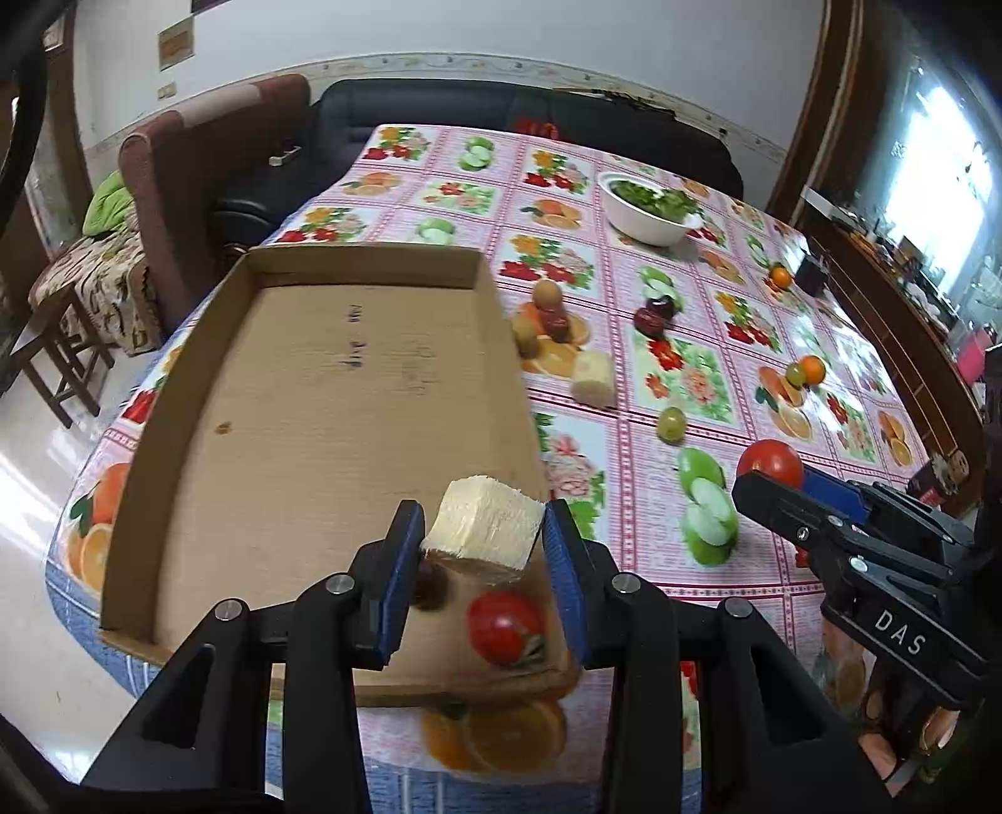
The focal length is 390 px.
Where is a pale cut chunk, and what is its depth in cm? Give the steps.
Pixel: (485, 521)
Opposite edges: (440, 507), (533, 541)
Apparent span = sqrt((533 - 440)^2 + (541 - 507)^2) = 99 px
Real span ≈ 2.9 cm
Depth = focal length * real span / apparent span = 390 * 2.9 / 99 = 11.4 cm
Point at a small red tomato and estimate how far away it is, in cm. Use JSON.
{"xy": [502, 620], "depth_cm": 13.5}
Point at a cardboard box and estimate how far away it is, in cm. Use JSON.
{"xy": [339, 382], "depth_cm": 23.4}
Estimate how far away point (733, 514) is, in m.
0.21
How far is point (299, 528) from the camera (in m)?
0.17
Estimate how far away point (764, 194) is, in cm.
124.8
